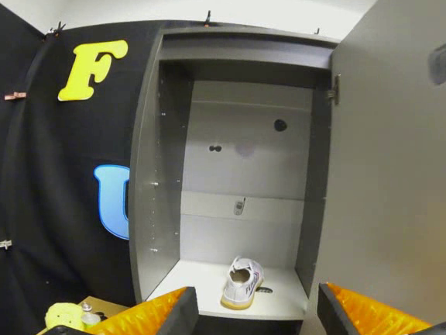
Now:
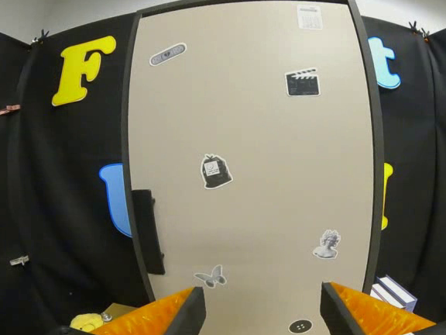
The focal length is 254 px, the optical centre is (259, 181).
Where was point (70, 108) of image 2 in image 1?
[75, 105]
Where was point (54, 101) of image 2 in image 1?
[60, 96]
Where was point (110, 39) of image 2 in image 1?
[122, 44]
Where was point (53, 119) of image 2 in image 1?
[57, 113]
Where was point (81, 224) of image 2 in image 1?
[69, 217]
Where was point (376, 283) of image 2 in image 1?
hidden
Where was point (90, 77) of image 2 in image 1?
[98, 78]
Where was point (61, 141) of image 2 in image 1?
[62, 135]
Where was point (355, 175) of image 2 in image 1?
moved
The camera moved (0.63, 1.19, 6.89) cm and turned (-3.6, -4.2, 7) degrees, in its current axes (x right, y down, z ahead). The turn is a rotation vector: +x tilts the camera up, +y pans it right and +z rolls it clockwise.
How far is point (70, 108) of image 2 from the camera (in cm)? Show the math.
In image 1: (75, 105)
Lens distortion: too large to triangulate
Depth ≈ 71.4 cm
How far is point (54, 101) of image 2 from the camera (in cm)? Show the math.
In image 1: (60, 96)
Lens distortion: too large to triangulate
Depth ≈ 70.3 cm
